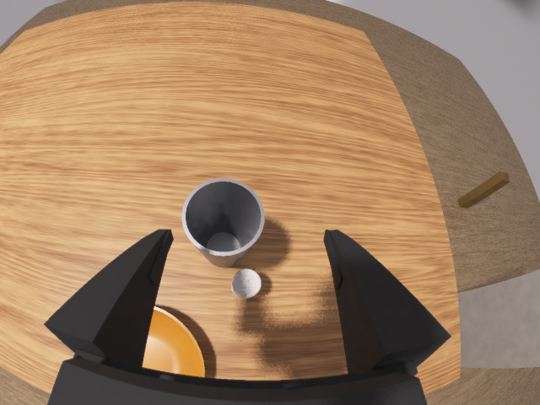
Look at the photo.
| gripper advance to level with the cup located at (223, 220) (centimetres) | 11.0 |
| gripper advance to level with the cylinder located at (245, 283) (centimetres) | 5.1 |
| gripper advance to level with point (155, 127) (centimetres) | 25.1 |
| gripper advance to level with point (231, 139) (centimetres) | 24.9 |
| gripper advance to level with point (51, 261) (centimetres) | 5.2 |
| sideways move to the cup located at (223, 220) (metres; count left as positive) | +0.036 |
